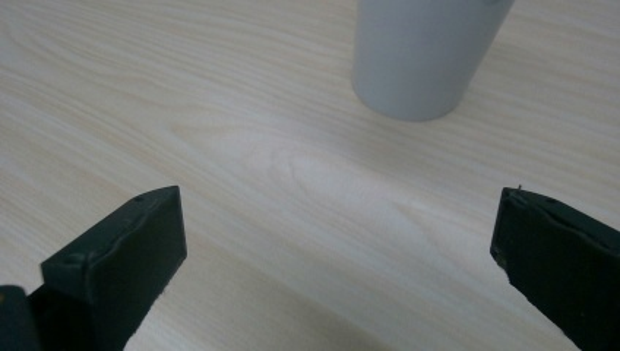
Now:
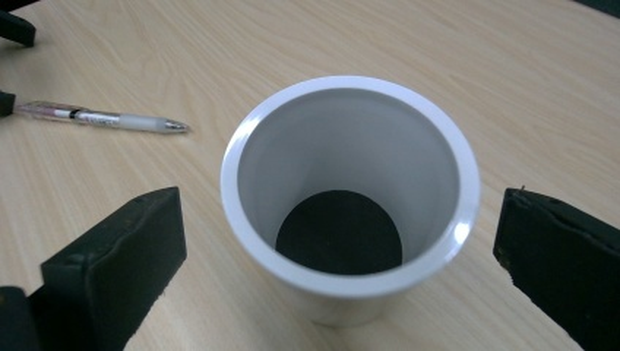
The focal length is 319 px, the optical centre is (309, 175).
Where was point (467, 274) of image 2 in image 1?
[214, 66]
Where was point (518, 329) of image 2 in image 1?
[246, 82]
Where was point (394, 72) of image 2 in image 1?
out of view
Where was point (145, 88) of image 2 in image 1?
out of view
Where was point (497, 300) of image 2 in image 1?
[234, 73]
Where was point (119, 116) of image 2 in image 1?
out of view
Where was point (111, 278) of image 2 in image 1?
on the gripper
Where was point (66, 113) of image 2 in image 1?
out of view
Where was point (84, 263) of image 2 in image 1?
on the gripper
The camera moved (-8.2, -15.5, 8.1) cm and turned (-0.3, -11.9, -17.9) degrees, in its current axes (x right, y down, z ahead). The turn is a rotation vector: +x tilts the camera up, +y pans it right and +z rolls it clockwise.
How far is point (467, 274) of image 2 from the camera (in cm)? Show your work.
Same point in image 1: (214, 66)
Lens distortion: small
With the camera's turn undone = (214, 66) rotated by (0.3, 11.9, 17.9) degrees = (319, 54)
Parallax in y = 54 − 274 = -220 px
Pixels from centre = 54 − 175 = -121 px
Depth = (focal length × move down − pixels from centre × move ahead) / parallax = (319 × (-15.5) − (-121) × 8.1) / (-220) = (-4944.5 − (-980.1)) / (-220) = -3964.4 / (-220) = 18.0 cm
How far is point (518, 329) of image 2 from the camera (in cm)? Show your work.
Same point in image 1: (246, 82)
Lens distortion: small
With the camera's turn undone = (246, 82) rotated by (0.3, 11.9, 17.9) degrees = (343, 77)
Parallax in y = 77 − 329 = -252 px
Pixels from centre = 77 − 175 = -98 px
Depth = (focal length × move down − pixels from centre × move ahead) / parallax = (319 × (-15.5) − (-98) × 8.1) / (-252) = (-4944.5 − (-793.8)) / (-252) = -4150.7 / (-252) = 16.5 cm
